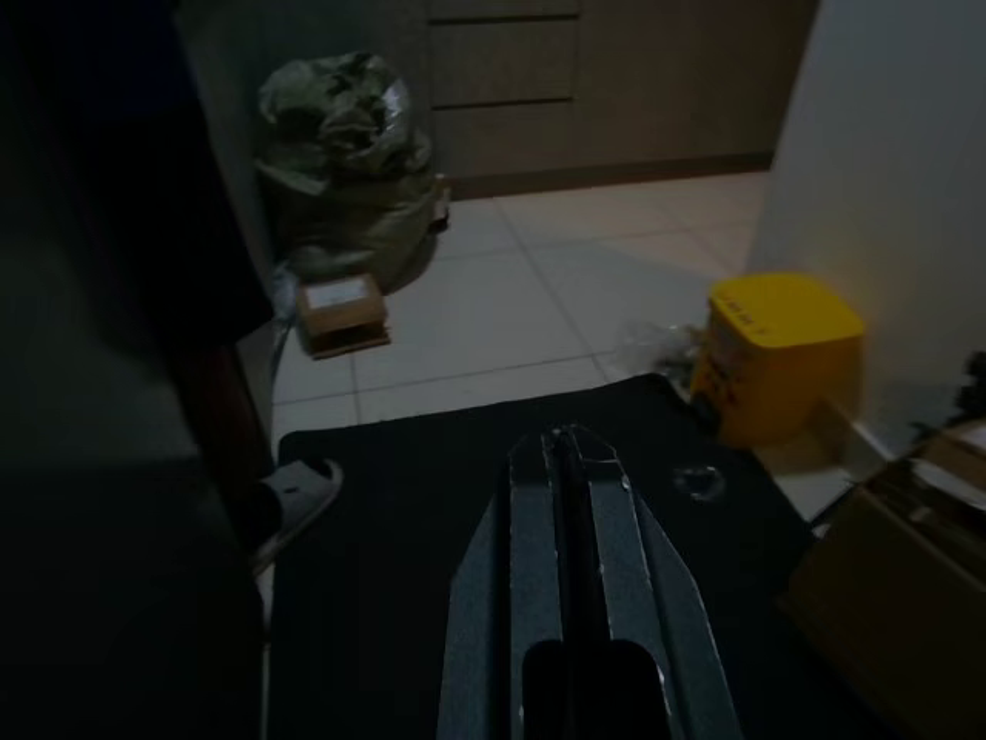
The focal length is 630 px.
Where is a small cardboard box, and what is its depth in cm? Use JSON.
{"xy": [341, 312], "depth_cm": 150.4}
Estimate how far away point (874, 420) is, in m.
1.149
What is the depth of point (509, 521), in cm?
8.1
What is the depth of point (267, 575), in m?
1.044
